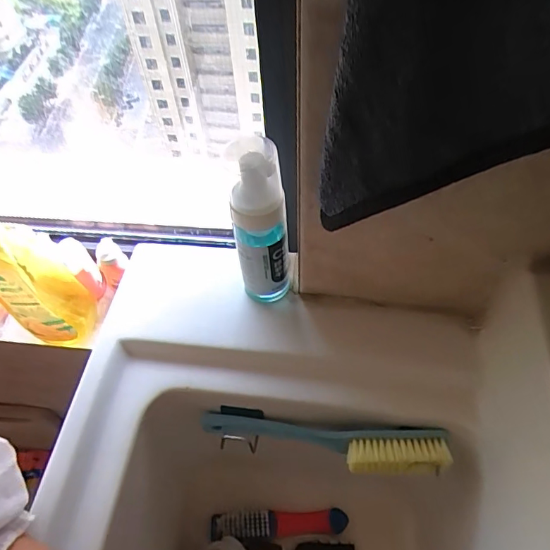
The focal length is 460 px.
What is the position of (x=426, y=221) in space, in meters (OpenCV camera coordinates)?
(0.116, -0.041, 0.349)

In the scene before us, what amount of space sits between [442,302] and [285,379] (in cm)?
16.9

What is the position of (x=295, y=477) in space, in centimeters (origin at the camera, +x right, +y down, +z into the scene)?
(2.4, 23.6, 53.3)

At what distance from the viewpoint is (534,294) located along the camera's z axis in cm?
36.4

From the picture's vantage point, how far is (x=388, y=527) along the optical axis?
1.695 feet

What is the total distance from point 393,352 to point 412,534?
0.231 m

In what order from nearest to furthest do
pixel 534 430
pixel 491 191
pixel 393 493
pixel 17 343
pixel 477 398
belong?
pixel 491 191 → pixel 534 430 → pixel 477 398 → pixel 393 493 → pixel 17 343

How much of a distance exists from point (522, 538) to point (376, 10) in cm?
38.0

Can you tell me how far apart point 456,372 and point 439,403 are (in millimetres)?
32

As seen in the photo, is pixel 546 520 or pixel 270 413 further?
pixel 270 413

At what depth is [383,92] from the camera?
0.224 meters

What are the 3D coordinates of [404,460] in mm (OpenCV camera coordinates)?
(114, 163, 401)

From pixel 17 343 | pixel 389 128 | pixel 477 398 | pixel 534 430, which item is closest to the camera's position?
pixel 389 128

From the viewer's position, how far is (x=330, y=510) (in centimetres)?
53.3

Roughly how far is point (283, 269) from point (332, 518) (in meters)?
0.310

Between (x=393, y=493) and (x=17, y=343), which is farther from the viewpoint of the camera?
(x=17, y=343)

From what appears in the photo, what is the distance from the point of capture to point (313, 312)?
45.3 cm

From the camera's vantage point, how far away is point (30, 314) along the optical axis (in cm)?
57.5

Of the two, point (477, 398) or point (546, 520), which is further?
point (477, 398)

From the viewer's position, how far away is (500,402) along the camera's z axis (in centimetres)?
39.0

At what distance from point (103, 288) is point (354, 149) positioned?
0.532 m

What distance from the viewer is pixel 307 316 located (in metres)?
0.450

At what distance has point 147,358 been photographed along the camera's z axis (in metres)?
0.443
